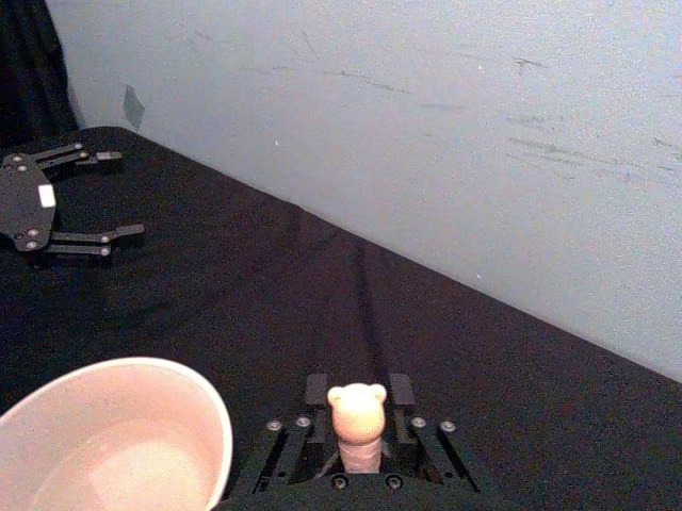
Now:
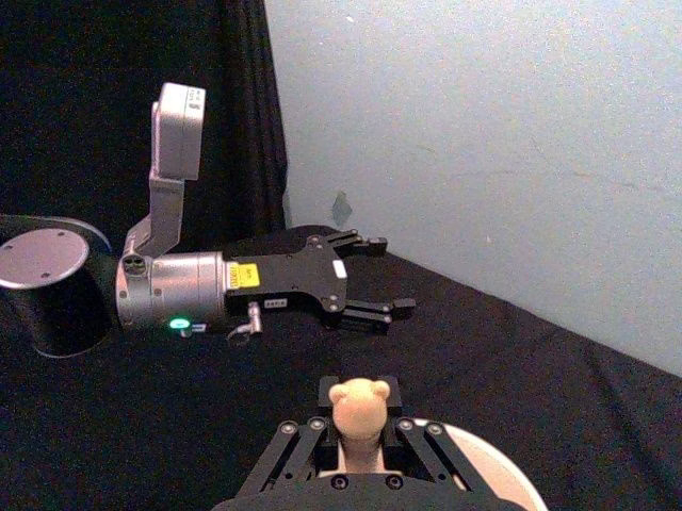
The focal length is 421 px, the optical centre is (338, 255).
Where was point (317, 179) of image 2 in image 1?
[100, 69]
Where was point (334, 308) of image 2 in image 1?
[32, 245]
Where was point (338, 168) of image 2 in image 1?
[120, 56]
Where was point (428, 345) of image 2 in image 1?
[208, 259]
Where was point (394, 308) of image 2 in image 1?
[118, 237]
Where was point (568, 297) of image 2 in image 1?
[347, 199]
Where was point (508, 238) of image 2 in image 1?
[293, 141]
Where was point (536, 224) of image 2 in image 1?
[315, 125]
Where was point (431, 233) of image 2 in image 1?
[225, 135]
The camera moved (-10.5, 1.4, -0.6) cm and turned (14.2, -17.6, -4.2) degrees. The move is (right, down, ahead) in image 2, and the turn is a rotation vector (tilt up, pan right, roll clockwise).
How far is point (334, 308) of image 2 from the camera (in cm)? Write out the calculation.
Same point in image 1: (32, 245)
Lens distortion: small
Corrected for the turn = (32, 245) rotated by (-14.2, 17.6, 4.2) degrees = (192, 330)
Disparity in x = 192 - 334 = -142 px
Pixels from centre = 192 - 338 = -146 px
Depth = (focal length · move right - pixels from centre · move ahead) / disparity = (421 · (-10.5) - (-146) · (-0.6)) / (-142) = (-4420.5 - 87.6) / (-142) = -4508.1 / (-142) = 31.7 cm
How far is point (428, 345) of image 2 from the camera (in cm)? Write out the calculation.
Same point in image 1: (208, 259)
Lens distortion: small
Corrected for the turn = (208, 259) rotated by (-14.2, 17.6, 4.2) degrees = (336, 359)
Disparity in x = 336 - 428 = -92 px
Pixels from centre = 336 - 338 = -2 px
Depth = (focal length · move right - pixels from centre · move ahead) / disparity = (421 · (-10.5) - (-2) · (-0.6)) / (-92) = (-4420.5 - 1.2) / (-92) = -4421.7 / (-92) = 48.1 cm
